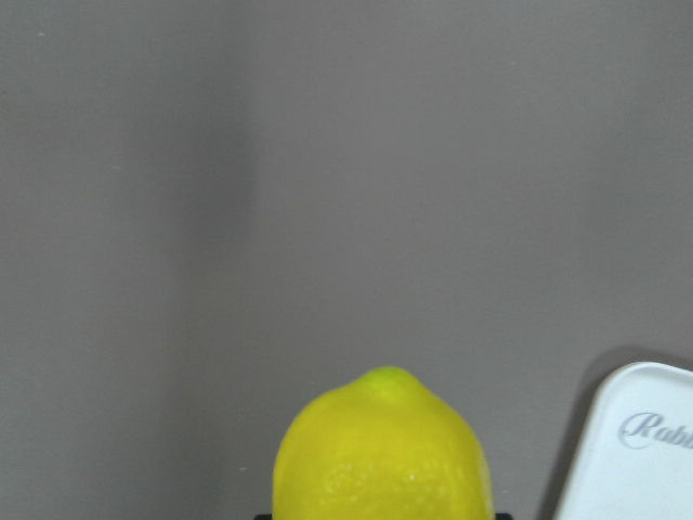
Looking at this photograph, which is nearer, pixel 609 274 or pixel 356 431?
pixel 356 431

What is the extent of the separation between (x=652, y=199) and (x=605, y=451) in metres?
0.172

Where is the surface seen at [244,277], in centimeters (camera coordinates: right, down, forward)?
(-6.6, 1.0, 32.3)

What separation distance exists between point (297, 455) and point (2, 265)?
0.889ft

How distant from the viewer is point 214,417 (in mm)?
330

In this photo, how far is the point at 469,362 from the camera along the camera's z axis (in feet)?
1.102

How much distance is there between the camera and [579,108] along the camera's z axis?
324 mm

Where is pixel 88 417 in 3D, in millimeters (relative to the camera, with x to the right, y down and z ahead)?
(-168, 100, 326)

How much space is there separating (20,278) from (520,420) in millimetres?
339

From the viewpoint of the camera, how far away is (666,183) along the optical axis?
1.087ft

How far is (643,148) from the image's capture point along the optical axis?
32.8 cm

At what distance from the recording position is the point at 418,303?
0.331 meters

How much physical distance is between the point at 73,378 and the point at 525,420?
300 millimetres

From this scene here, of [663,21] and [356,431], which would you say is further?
[663,21]

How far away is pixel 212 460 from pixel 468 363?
7.13 inches

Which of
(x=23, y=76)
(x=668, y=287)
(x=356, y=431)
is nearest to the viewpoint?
(x=356, y=431)

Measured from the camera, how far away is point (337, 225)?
32.4 centimetres

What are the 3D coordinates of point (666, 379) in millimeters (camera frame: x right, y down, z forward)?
(216, 79, 340)

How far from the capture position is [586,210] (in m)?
0.330

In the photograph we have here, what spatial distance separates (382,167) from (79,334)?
22.1 cm

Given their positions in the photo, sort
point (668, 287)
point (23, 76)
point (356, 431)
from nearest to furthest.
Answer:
point (356, 431)
point (23, 76)
point (668, 287)

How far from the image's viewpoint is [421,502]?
0.128 metres

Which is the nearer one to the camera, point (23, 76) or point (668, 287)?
point (23, 76)
